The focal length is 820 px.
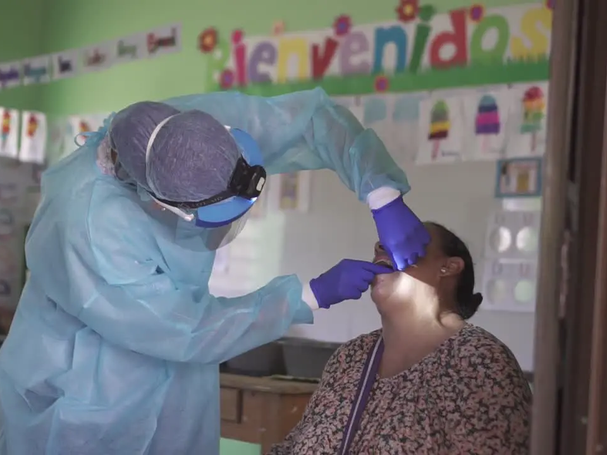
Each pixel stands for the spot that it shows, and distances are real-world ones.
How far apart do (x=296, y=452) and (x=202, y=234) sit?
0.50 meters

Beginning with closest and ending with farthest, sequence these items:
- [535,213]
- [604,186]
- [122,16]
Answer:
[604,186] → [535,213] → [122,16]

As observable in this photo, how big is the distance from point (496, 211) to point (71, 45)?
9.01 feet

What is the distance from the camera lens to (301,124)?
1.88m

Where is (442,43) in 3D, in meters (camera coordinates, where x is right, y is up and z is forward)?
(0.54, 0.71, 3.14)

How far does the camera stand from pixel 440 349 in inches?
64.7

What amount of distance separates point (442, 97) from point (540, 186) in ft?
1.81

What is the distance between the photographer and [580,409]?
74 cm

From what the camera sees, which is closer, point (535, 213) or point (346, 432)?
point (346, 432)

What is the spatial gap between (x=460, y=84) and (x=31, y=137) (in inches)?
104

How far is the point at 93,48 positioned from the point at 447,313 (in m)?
2.55

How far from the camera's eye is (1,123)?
15.0 ft

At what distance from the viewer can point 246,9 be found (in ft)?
12.3

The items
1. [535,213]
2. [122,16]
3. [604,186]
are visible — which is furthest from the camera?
[122,16]

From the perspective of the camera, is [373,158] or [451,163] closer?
[373,158]

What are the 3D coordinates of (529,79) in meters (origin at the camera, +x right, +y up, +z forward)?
(0.81, 0.53, 2.92)

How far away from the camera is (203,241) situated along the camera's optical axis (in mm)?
1792

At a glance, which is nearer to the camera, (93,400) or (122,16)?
(93,400)

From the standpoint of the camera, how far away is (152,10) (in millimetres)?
4104

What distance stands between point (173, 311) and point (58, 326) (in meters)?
0.27

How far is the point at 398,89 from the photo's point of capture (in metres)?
3.26

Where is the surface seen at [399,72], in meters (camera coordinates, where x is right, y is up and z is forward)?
(0.38, 0.62, 3.26)

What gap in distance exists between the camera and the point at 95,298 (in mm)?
1602
